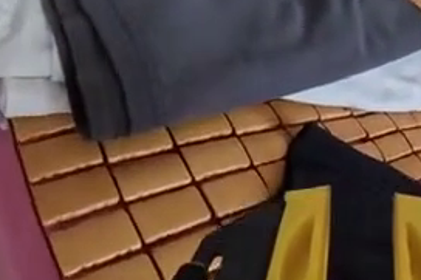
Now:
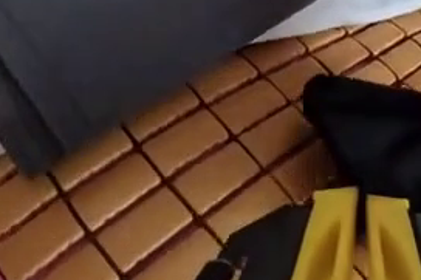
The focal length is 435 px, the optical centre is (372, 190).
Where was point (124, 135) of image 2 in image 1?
[168, 136]
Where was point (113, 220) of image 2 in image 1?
[146, 198]
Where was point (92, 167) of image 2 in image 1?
[136, 151]
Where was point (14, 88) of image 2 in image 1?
[106, 63]
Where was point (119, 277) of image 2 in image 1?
[142, 245]
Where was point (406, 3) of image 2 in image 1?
[402, 103]
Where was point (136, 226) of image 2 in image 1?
[164, 209]
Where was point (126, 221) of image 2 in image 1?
[156, 202]
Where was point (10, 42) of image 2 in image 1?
[109, 26]
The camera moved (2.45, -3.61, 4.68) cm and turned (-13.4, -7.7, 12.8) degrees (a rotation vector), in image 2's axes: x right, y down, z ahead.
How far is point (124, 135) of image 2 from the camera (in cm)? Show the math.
In image 1: (168, 136)
Lens distortion: too large to triangulate
Estimated depth ~ 19.3 cm
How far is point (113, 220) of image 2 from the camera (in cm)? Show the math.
In image 1: (146, 198)
Lens distortion: too large to triangulate
Estimated depth ~ 17.3 cm
